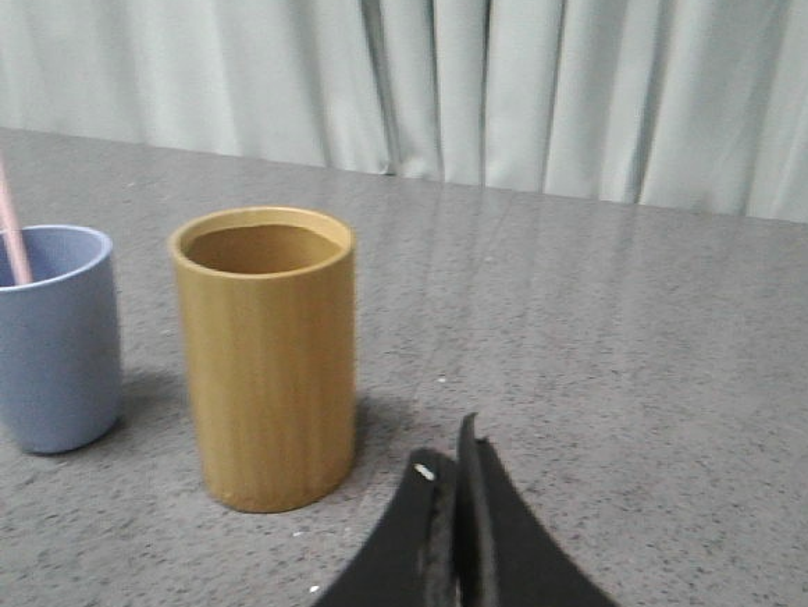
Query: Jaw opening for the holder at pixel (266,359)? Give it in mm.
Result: around 77mm
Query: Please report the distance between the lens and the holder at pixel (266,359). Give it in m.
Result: around 0.299m
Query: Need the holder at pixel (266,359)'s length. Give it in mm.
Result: around 151mm
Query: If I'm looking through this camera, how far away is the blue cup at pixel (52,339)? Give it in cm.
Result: around 33.3cm
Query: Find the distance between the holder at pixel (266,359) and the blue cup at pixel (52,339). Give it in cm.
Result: around 11.6cm
